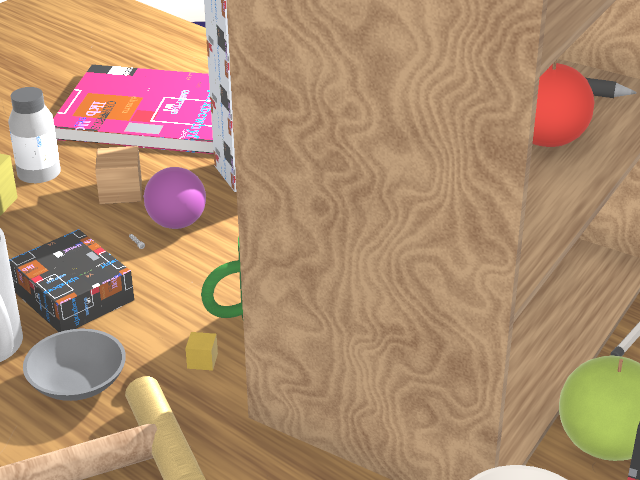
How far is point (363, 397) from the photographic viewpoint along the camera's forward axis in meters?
0.867

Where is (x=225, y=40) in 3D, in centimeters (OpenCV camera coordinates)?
(-8.4, -17.8, 111.4)

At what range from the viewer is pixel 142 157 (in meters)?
1.259

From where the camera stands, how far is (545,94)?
891mm

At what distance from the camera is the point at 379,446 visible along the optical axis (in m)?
0.884

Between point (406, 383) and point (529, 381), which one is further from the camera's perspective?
point (529, 381)

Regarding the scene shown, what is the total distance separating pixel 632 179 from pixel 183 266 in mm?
396

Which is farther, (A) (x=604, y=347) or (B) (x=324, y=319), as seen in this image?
(A) (x=604, y=347)

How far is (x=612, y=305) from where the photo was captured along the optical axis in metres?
1.048

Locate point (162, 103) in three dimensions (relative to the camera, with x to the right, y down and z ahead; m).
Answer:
(-0.166, -0.144, 1.319)

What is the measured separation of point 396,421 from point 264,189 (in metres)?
0.187

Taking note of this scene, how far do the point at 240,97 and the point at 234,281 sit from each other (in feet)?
1.077

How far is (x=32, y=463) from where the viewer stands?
87.5 cm

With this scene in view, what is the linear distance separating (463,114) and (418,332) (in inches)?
6.61

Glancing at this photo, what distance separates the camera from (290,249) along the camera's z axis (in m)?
0.831

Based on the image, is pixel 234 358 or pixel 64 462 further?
pixel 234 358

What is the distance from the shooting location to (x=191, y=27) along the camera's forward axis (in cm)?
150.3
